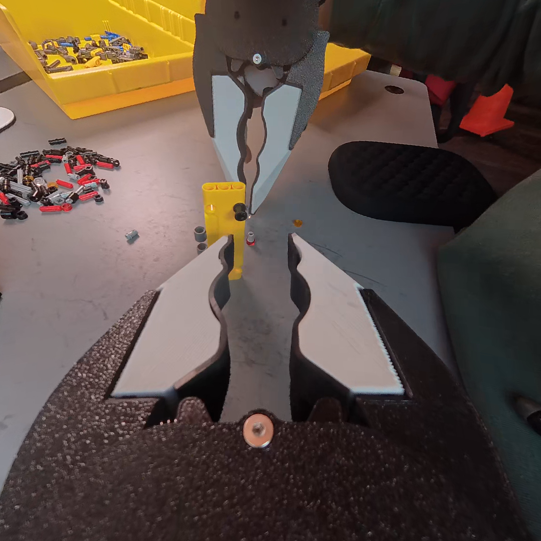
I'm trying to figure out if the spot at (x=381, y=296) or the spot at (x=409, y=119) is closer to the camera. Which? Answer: the spot at (x=381, y=296)
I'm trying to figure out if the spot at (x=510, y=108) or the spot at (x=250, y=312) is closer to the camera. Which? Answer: the spot at (x=250, y=312)
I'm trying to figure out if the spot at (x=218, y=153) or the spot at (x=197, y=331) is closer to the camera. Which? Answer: the spot at (x=197, y=331)
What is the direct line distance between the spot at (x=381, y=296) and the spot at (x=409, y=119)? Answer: 13.9 inches
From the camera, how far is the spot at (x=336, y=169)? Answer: 11.5 inches
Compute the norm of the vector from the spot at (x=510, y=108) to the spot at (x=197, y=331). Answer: 137.2 inches
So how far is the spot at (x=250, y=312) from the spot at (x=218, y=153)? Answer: 5.2 inches
